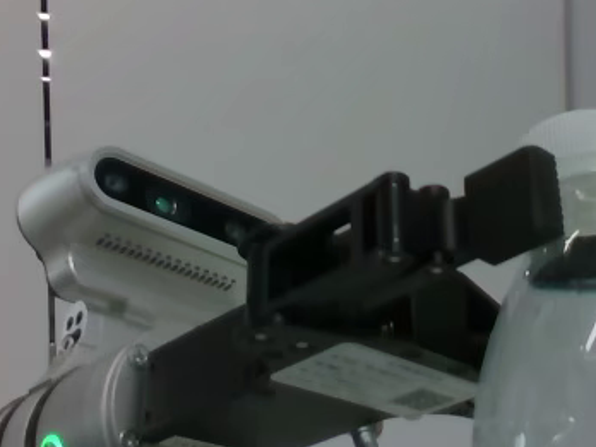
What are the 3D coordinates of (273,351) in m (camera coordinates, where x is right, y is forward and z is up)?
(-0.005, 0.228, -0.028)

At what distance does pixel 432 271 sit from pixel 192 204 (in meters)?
0.181

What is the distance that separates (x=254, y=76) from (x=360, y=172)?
11.1 cm

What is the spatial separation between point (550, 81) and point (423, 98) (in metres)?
0.117

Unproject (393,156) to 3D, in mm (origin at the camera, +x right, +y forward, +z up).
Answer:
(76, 826, 54)

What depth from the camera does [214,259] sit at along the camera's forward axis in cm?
36.7

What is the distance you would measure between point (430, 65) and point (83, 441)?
0.597 metres

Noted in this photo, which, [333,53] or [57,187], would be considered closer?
[57,187]

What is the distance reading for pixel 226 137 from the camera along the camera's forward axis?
79.5 centimetres

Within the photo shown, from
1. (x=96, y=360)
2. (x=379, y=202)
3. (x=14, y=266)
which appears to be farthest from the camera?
(x=14, y=266)

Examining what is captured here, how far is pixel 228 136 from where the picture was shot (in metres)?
0.796

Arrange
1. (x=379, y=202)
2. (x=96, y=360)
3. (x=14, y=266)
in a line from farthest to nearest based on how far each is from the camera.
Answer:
(x=14, y=266)
(x=96, y=360)
(x=379, y=202)

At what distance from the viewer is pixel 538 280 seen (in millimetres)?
196

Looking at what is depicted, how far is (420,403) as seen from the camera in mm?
254

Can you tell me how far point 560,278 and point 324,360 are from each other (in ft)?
0.197

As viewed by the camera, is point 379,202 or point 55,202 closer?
point 379,202

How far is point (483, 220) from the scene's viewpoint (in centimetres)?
19.7

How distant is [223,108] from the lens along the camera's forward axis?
2.611 ft

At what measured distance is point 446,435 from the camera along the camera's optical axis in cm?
81.7

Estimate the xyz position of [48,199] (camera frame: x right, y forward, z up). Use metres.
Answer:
(-0.081, 0.353, 0.008)

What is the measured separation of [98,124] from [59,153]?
35 mm

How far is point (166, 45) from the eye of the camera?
0.789 metres

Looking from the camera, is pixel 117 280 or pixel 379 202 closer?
pixel 379 202
